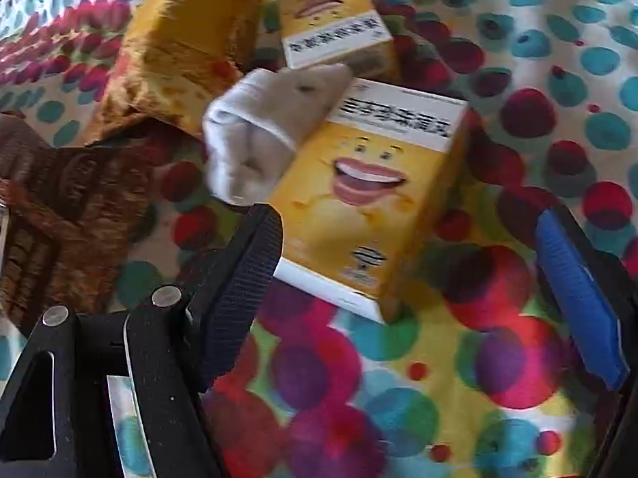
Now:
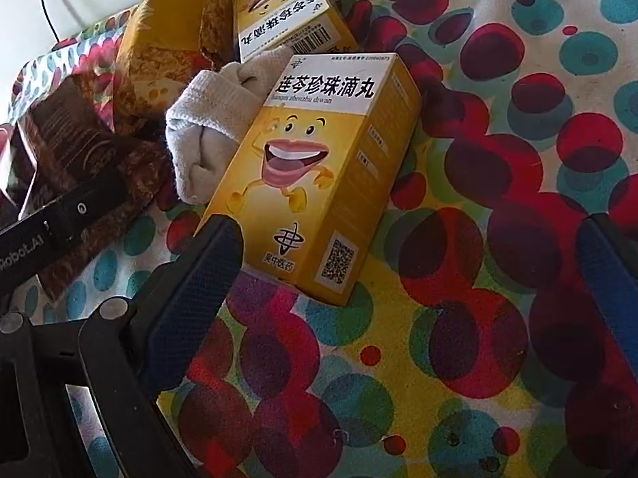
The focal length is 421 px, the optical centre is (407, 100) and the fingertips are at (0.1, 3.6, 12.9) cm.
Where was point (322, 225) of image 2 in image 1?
[402, 247]
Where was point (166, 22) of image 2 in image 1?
[193, 17]
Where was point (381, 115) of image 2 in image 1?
[451, 154]
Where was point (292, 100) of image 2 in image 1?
[360, 122]
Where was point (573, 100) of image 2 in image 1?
[595, 168]
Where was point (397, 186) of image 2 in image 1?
[441, 219]
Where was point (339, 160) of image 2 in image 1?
[419, 189]
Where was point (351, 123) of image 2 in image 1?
[429, 158]
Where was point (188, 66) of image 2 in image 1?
[207, 70]
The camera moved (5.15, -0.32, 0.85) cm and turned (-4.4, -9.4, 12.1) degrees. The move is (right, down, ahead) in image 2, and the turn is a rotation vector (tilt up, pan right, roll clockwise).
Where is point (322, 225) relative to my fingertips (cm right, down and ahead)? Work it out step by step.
Match in image 1: (402, 247)
Lens distortion: small
Without the rotation = (402, 247) rotated by (4.4, 9.4, -12.1) degrees = (498, 205)
Parallax in x = 498 - 322 = 176 px
Pixels from centre = 498 - 407 = 91 px
Depth = (focal length * move right - pixels from centre * move ahead) / parallax = (421 * 5.15 - 91 * 0.85) / 176 = (2168.15 - 77.35) / 176 = 2090.8 / 176 = 11.9 cm
Right of the camera ≈ -2.5 cm
Down from the camera ≈ 3.7 cm
From the fingertips = (right, down, depth) - fingertips = (-2.5, 3.7, 11.9) - (0.1, 3.6, 12.9) = (-2.6, 0.1, -1.0) cm
Between the fingers? maybe
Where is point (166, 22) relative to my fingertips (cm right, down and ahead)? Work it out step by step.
Match in image 1: (193, 17)
Lens distortion: too large to triangulate
Depth ≈ 21.1 cm
Right of the camera ≈ -13.9 cm
Down from the camera ≈ -4.5 cm
From the fingertips = (right, down, depth) - fingertips = (-13.9, -4.5, 21.1) - (0.1, 3.6, 12.9) = (-14.0, -8.1, 8.2) cm
Between the fingers? no
